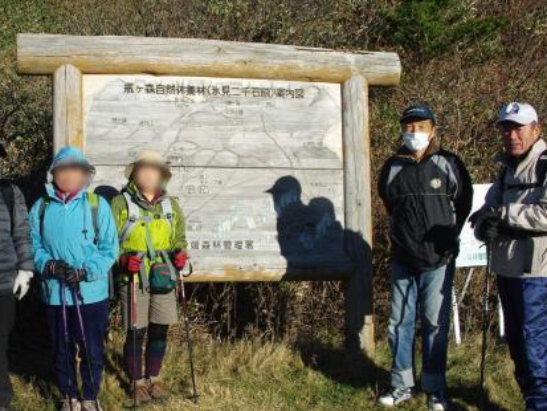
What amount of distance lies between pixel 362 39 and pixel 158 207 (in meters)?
7.78

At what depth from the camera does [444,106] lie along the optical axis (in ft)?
29.4

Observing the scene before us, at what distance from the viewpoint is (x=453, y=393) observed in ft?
18.1

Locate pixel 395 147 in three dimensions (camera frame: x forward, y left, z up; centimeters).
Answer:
(871, -135, 64)

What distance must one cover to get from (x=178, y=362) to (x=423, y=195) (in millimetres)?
2275

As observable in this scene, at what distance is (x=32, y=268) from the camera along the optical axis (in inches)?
180

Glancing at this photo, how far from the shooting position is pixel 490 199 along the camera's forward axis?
4.88m

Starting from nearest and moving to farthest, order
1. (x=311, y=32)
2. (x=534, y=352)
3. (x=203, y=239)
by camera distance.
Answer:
(x=534, y=352) < (x=203, y=239) < (x=311, y=32)

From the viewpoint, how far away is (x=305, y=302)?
7163 millimetres

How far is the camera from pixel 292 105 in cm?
589

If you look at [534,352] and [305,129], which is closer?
[534,352]

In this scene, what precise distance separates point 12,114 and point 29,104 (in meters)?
0.26

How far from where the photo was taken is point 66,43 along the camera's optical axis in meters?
5.30

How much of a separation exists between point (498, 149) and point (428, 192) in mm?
3973

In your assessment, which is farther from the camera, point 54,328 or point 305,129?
point 305,129

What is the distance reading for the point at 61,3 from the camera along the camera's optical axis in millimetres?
16378

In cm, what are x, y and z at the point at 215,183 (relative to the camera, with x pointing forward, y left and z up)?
(566, 43, 16)

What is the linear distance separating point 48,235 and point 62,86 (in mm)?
1240

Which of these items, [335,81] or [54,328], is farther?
[335,81]

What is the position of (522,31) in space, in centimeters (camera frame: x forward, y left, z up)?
(1281, -399, 280)

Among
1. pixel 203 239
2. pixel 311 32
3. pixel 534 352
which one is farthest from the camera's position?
pixel 311 32

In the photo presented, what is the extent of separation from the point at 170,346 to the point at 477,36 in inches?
315

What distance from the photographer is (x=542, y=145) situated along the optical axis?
185 inches
